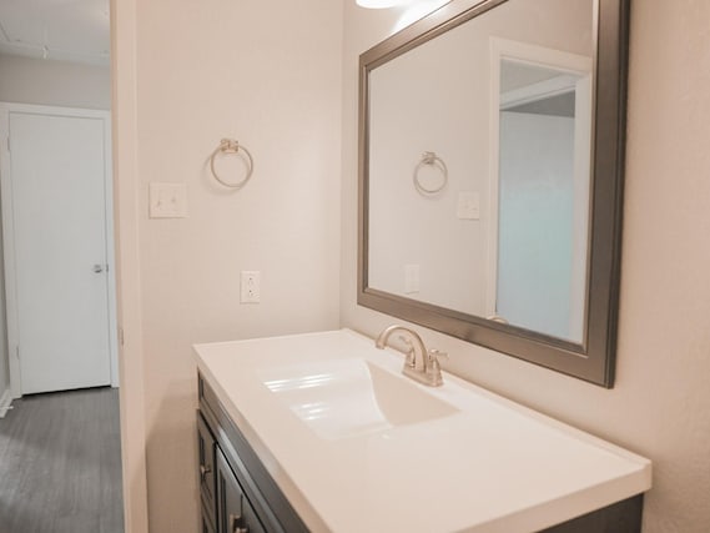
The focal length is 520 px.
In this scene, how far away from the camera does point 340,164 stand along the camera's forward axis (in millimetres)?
1946

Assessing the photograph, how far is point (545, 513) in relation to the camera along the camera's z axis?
0.73 metres

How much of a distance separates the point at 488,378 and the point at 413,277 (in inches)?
17.0

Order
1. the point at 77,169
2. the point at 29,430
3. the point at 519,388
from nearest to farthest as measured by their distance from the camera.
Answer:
the point at 519,388 → the point at 29,430 → the point at 77,169

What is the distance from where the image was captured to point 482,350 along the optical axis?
124 cm

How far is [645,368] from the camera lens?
0.87 m

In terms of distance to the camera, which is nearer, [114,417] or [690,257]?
[690,257]

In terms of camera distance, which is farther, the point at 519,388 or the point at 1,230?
the point at 1,230

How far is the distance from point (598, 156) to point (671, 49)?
19 cm

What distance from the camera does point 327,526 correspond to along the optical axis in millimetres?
675

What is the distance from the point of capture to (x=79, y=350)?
395 cm

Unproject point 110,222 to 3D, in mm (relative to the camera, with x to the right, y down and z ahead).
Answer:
(-1837, -329, 3946)

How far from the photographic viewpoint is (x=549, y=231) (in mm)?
1054

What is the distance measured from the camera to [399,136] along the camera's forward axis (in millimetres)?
1619

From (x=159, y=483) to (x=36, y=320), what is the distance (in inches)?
105

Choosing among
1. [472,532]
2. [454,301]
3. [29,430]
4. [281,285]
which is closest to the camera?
[472,532]

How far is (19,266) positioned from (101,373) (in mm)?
974

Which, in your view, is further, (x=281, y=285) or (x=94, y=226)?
(x=94, y=226)

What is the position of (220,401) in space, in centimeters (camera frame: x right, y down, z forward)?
(-33, 33, 129)

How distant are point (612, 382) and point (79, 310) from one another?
3935 mm

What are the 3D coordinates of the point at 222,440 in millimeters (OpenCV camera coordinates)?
(-336, 441, 1326)

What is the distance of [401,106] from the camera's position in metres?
1.61

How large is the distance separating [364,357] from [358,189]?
618mm
